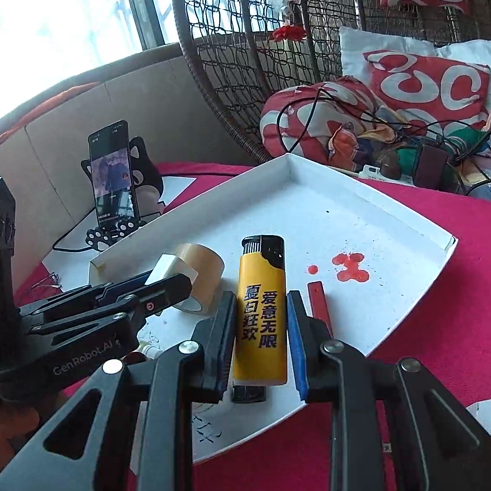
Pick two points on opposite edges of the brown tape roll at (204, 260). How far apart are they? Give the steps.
Physical span ~ 6.2 cm
Edge pixels: (197, 243), (201, 313)
Span in pixels = sqrt((201 - 197)**2 + (313 - 243)**2) = 70 px
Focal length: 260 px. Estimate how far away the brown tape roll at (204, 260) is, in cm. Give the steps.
Distance from the camera = focal length * physical span / span in pixels = 260 * 6.2 / 70 = 23.0 cm
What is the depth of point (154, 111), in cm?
52.9
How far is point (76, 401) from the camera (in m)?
0.047
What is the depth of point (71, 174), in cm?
40.1
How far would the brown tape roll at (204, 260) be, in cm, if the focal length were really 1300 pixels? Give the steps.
Distance from the camera = focal length * physical span / span in pixels = 1300 * 6.2 / 70 = 115.1 cm
